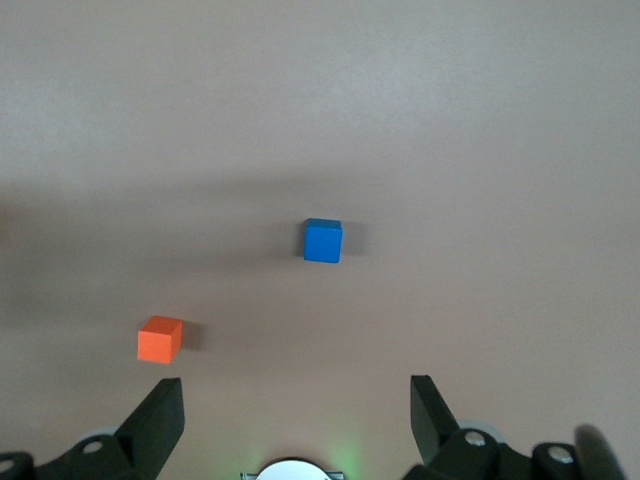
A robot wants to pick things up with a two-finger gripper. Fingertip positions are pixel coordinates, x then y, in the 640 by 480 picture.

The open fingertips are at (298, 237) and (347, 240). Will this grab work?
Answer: Yes

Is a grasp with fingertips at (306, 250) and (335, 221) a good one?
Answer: No

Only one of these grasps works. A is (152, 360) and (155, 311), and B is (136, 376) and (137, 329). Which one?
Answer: A

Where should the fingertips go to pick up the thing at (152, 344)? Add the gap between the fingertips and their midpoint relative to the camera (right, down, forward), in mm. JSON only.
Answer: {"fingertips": [[139, 324], [185, 349]], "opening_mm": 81, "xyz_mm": [-251, 150, 604]}

